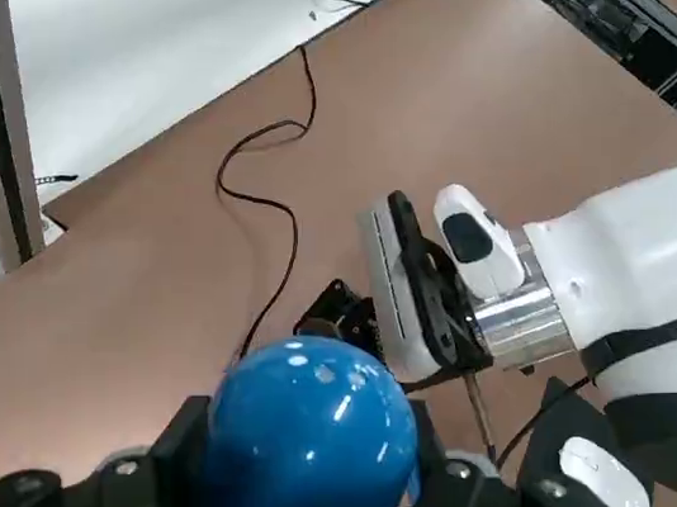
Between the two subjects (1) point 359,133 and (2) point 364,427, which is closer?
(2) point 364,427

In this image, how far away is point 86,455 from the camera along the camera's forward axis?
36.4 cm

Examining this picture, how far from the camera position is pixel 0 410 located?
35.8cm

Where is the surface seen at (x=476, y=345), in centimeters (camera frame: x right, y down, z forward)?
(8.2, 5.5, 29.3)

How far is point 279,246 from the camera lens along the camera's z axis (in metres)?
0.529

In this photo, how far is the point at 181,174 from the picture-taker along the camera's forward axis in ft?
1.733

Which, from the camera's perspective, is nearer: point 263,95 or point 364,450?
point 364,450

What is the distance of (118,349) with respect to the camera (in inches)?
16.22

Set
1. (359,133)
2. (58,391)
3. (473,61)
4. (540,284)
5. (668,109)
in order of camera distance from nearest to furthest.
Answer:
(540,284), (58,391), (359,133), (473,61), (668,109)

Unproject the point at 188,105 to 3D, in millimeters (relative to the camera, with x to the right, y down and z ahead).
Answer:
(-179, -176, 586)

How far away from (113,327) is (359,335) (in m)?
0.217

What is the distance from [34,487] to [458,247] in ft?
0.801

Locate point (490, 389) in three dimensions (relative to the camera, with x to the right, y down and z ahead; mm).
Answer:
(167, 151, 541)

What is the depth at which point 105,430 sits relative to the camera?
1.239 ft

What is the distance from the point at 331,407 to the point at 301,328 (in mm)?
263

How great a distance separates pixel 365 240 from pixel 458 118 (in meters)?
0.555

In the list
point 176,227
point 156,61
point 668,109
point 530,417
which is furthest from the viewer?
point 668,109

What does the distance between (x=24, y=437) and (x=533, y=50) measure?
1.082 meters

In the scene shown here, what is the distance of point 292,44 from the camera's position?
725 mm

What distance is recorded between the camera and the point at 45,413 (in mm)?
368

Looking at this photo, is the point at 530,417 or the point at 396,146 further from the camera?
the point at 396,146

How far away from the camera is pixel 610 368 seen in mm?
330

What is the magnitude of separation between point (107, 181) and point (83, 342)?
0.558ft
